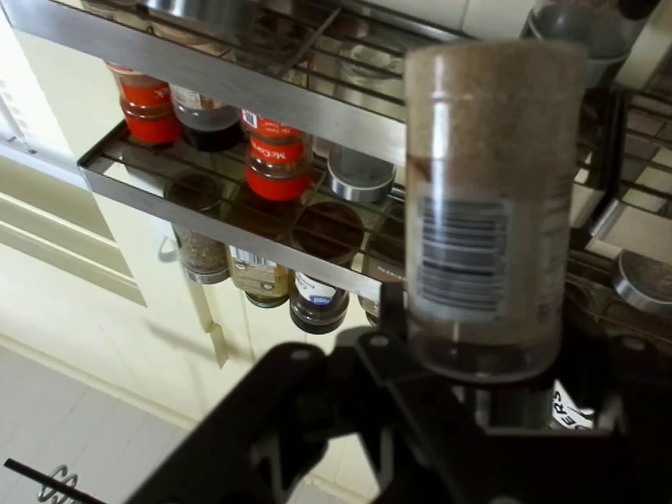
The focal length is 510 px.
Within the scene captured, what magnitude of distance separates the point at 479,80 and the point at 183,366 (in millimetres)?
944

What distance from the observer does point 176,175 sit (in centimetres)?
38.1

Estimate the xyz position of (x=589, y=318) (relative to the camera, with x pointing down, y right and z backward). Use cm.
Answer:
(1.8, 6.8, -13.3)

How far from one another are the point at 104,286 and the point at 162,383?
46.3 cm

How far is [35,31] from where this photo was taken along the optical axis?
27.5cm

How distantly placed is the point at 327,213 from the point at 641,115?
0.203 metres

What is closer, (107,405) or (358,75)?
(358,75)

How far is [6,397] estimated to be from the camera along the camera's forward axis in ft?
4.404

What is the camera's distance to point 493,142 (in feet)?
0.357

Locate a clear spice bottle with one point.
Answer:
(487,209)

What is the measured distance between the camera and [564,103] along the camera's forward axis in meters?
0.107

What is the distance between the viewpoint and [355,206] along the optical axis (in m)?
0.369

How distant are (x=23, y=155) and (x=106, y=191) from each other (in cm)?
46.5

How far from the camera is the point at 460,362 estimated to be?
5.11 inches

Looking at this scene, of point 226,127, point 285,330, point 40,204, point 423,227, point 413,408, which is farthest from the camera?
point 40,204

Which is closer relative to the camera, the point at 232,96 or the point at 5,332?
the point at 232,96

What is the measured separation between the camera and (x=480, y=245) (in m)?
0.118

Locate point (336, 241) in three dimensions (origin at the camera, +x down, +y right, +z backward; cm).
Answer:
(-0.7, 0.1, -35.3)
